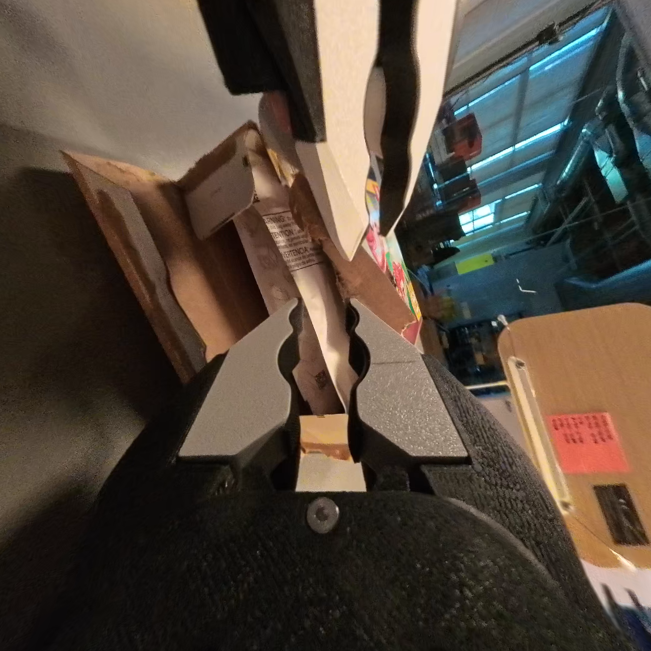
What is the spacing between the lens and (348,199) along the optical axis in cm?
11.1

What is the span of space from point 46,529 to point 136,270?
9.0cm

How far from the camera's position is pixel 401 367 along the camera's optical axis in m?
0.089

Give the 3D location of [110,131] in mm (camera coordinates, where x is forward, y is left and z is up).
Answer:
(129, 101, 92)

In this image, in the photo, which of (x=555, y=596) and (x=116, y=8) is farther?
(x=116, y=8)

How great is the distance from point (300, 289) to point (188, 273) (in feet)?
0.194

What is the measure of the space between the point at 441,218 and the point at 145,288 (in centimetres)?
402.6

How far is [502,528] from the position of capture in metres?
0.051

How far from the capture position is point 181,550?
0.150 ft

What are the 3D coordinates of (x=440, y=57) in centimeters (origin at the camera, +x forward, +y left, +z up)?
(10.8, -4.5, 10.6)

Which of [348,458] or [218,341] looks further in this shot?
[348,458]

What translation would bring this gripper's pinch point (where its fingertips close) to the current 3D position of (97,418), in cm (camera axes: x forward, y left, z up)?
(-5.5, 8.2, -4.7)

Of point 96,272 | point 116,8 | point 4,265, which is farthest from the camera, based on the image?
point 116,8

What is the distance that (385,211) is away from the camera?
0.484 ft

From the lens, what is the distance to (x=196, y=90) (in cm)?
18.9

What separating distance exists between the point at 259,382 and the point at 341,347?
0.086 meters

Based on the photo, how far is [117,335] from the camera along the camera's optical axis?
111mm

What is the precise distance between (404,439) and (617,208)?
5.402 m

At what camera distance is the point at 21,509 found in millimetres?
78

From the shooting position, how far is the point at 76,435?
0.304 feet

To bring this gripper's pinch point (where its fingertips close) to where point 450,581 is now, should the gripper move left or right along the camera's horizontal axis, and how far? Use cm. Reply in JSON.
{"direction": "right", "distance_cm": 2.0}

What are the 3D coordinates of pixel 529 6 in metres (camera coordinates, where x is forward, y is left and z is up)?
(2.306, -1.725, 2.695)

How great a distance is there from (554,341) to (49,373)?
57.4 cm

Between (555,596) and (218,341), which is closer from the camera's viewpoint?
(555,596)

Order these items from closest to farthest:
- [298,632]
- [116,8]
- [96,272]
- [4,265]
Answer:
1. [298,632]
2. [4,265]
3. [96,272]
4. [116,8]

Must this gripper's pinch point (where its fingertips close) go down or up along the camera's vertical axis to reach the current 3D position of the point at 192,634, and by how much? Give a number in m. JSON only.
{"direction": "down", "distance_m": 0.056}

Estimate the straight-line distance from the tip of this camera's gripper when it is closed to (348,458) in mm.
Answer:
101
